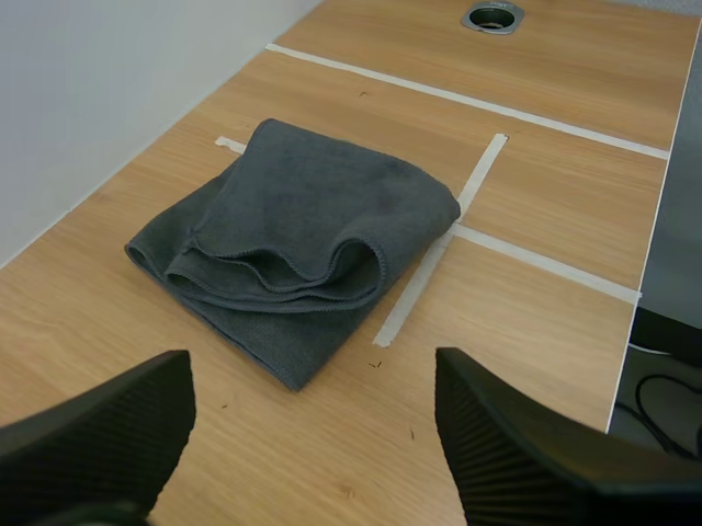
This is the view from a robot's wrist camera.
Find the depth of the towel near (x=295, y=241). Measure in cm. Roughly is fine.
32
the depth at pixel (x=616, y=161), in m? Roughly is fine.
0.38
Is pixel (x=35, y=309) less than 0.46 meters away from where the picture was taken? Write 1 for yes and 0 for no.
1
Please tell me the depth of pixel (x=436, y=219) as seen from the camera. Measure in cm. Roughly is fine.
30
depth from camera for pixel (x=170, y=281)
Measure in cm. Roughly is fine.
31
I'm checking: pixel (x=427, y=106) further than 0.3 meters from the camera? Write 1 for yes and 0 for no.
1
